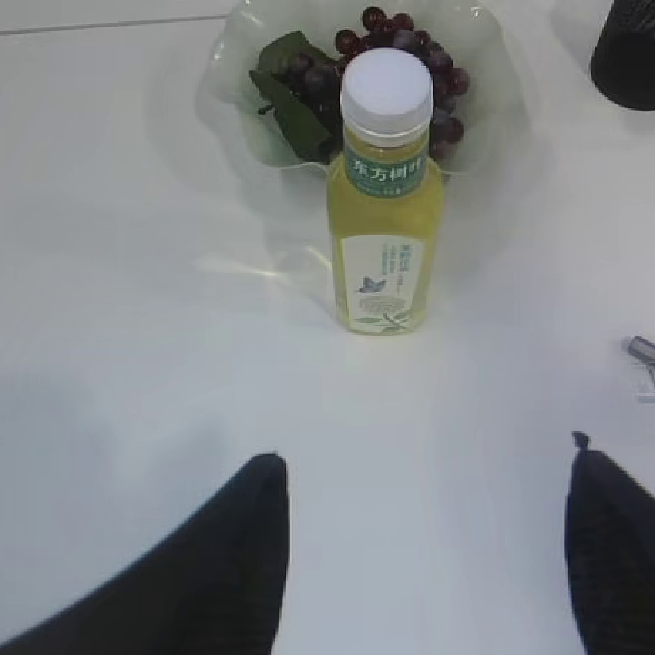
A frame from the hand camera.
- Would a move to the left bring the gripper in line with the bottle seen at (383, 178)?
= yes
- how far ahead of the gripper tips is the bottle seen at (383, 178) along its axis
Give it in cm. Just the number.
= 23.0
